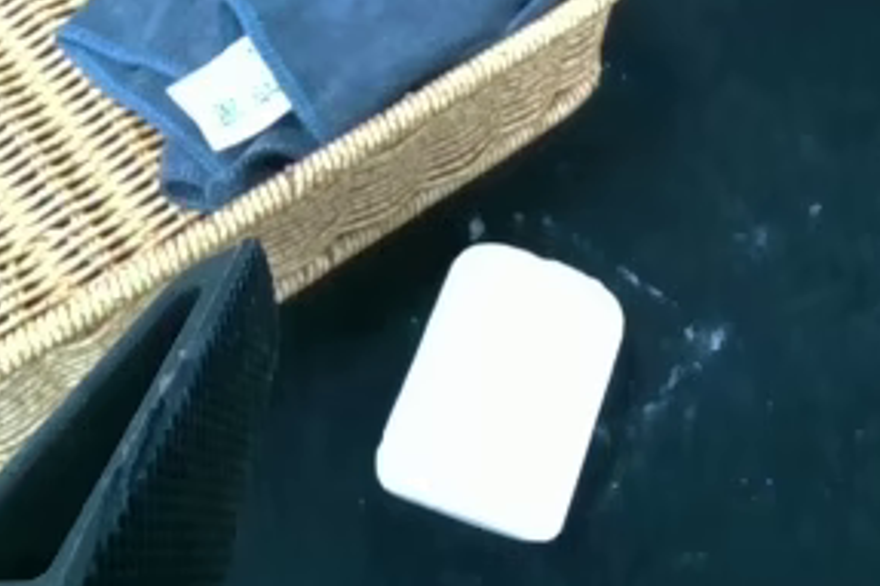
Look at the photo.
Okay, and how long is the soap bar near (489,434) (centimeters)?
8

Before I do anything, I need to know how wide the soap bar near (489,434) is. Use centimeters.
6

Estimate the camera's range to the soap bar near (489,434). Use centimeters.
30

